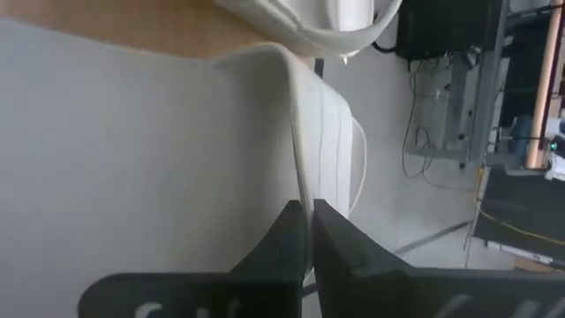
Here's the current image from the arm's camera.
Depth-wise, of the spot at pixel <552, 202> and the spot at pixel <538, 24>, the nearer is the spot at pixel <538, 24>.
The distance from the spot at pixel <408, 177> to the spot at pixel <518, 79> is 1.08 meters.
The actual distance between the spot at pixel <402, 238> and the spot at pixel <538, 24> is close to 1.89 meters.
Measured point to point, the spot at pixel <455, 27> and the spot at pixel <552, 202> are 2.62 meters apart.
